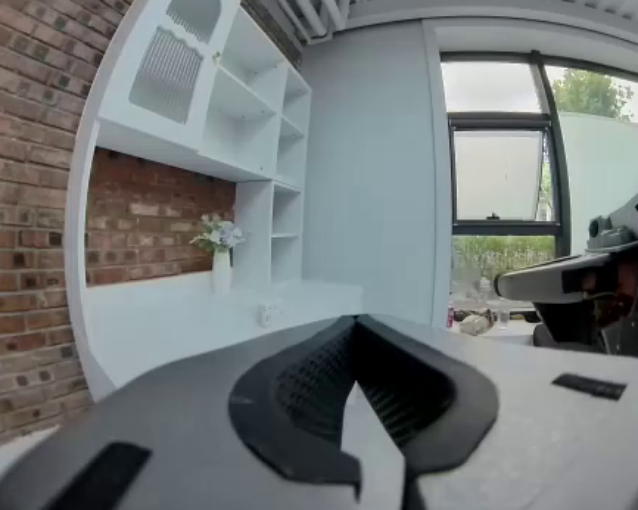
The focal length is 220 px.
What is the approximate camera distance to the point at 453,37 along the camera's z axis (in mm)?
1048

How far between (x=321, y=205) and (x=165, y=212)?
96.6 centimetres

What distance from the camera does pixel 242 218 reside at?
106.8cm

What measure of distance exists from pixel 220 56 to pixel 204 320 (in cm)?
86.9

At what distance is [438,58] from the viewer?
1064mm

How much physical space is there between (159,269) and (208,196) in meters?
0.402

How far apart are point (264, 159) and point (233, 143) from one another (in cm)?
22.1

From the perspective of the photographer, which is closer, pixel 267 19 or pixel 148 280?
pixel 148 280

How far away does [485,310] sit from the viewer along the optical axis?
139.9 cm

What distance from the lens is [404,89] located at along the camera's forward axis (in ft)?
3.951

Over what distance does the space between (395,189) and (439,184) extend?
286 mm

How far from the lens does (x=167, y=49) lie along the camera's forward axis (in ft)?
1.311

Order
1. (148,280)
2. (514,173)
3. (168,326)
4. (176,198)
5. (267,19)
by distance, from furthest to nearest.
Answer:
(514,173), (267,19), (176,198), (148,280), (168,326)

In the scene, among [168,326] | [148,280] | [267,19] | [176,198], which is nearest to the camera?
[168,326]

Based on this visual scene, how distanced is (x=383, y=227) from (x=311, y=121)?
0.974 m

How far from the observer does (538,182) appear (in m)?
1.212

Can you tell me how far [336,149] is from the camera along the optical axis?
1.439 metres

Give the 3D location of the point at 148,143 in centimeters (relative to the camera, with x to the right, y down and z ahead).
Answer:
(-49.2, -28.4, 50.6)

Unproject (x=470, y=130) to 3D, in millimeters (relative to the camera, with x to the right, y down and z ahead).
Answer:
(1187, -945, 1316)

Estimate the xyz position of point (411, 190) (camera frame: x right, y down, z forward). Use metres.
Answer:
(0.586, -0.395, 1.284)

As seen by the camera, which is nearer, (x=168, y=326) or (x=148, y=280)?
(x=168, y=326)

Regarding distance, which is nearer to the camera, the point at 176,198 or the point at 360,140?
the point at 176,198

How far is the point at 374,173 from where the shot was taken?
1.358 m
